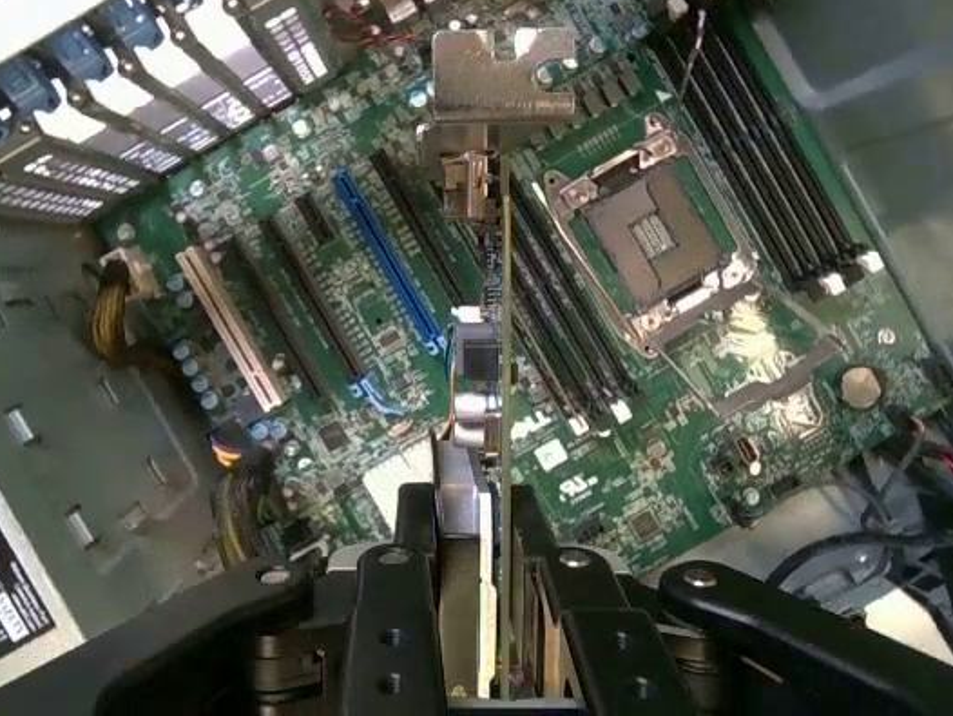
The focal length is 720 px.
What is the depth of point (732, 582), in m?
0.099
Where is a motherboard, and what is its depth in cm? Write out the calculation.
Position in the image: (718, 339)
Endpoints: (253, 438), (803, 118)
Span in the image = √((803 - 253)² + (438 - 118)²) = 636 px
Physical span ≈ 30.4 cm
Depth = focal length × physical span / span in the image = 720 × 30.4 / 636 = 34.4 cm
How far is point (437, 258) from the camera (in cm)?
33.6
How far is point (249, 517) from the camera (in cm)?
27.1
